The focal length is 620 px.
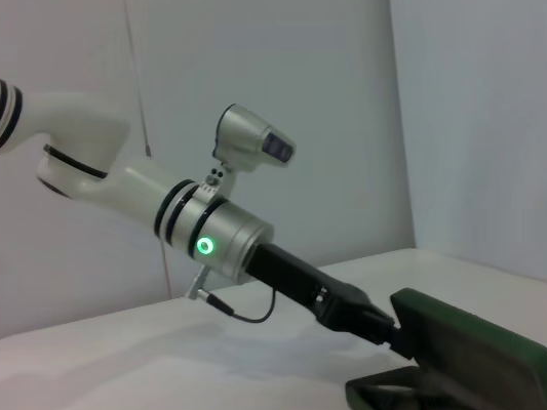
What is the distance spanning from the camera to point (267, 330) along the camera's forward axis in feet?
2.274

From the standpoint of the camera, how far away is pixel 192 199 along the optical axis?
20.50 inches

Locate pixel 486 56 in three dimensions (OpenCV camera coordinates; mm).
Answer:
(255, -177, 738)

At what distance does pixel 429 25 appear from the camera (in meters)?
0.834

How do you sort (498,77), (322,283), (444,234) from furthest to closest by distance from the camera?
(444,234)
(498,77)
(322,283)

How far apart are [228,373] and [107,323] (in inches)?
10.05

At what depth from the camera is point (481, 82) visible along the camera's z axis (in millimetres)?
755

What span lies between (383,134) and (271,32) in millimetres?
239

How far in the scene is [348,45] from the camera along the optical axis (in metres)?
0.916

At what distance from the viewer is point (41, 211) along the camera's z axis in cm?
79.0

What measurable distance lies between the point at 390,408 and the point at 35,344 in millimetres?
455

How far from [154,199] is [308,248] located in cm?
45.9

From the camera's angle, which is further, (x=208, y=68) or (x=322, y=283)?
(x=208, y=68)

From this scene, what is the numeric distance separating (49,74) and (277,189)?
341mm

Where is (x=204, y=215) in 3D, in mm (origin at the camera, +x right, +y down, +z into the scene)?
(-57, 9, 513)

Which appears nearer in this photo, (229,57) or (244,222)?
(244,222)

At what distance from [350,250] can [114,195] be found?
52.6 centimetres

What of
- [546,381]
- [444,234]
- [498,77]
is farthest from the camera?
[444,234]

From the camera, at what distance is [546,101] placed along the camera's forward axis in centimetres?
66.4

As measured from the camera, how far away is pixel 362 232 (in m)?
0.979

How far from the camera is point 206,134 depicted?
85.5 cm

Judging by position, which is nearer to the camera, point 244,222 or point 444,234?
point 244,222

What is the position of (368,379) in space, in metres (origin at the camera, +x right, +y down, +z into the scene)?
(0.078, 0.142, 0.508)
